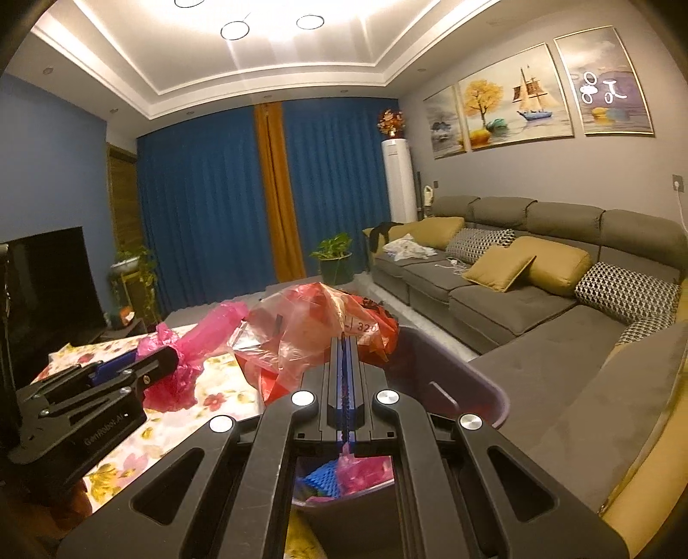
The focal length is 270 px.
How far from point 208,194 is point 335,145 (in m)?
1.71

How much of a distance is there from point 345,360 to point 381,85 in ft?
11.85

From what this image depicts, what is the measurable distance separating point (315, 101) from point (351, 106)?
497 mm

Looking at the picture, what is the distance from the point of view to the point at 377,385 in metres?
0.09

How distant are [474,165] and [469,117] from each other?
51.8 centimetres

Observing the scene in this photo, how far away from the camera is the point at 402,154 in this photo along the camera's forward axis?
3.02 metres

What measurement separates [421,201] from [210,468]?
3.63 meters

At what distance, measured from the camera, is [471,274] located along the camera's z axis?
162.4 cm

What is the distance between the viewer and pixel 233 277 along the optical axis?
3114 mm

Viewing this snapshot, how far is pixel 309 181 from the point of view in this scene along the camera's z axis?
312.7 cm

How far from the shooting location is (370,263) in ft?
9.71

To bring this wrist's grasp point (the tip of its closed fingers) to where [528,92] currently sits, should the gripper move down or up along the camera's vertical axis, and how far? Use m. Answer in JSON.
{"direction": "up", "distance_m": 1.535}

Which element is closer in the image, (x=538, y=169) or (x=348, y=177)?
(x=538, y=169)

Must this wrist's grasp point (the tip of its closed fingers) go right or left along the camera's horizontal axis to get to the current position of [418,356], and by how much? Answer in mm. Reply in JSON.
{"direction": "right", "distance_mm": 109}

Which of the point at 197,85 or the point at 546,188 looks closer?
the point at 546,188

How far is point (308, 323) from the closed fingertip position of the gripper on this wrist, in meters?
0.02

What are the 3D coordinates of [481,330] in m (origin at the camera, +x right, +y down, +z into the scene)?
(0.755, 0.267, 1.289)

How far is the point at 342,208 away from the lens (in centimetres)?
330.9

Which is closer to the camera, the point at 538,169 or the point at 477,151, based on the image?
the point at 538,169

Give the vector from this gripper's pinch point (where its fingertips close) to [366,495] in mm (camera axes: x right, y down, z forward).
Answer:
(16, 111, 10)

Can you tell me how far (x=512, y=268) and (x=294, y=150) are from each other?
109.05 inches

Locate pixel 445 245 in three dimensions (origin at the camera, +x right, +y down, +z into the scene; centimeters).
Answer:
(96.4, -34.2, 235.1)

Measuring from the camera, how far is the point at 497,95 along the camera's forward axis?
160.6 cm

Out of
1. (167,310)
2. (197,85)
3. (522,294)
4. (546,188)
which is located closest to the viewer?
(522,294)

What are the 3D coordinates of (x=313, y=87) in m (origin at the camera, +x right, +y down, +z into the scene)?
(-0.342, -2.315, 2.531)

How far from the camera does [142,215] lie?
8.508 ft

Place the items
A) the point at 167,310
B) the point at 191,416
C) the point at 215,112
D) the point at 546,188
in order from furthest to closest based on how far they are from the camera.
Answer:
the point at 167,310, the point at 215,112, the point at 546,188, the point at 191,416
